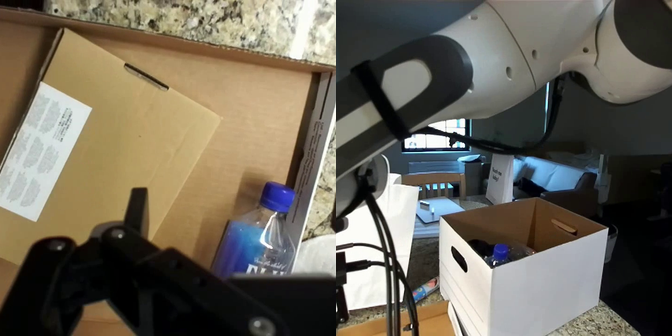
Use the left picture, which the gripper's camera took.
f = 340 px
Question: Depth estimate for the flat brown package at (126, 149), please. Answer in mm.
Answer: Roughly 328mm from the viewpoint.

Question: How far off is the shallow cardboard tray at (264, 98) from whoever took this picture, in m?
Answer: The depth is 0.345m.

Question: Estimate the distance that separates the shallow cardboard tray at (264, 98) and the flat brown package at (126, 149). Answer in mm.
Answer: Roughly 149mm.

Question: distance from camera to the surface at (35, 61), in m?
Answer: It's about 0.330m away.

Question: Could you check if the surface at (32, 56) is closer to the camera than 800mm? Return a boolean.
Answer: True

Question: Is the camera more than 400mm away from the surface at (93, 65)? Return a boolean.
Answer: False

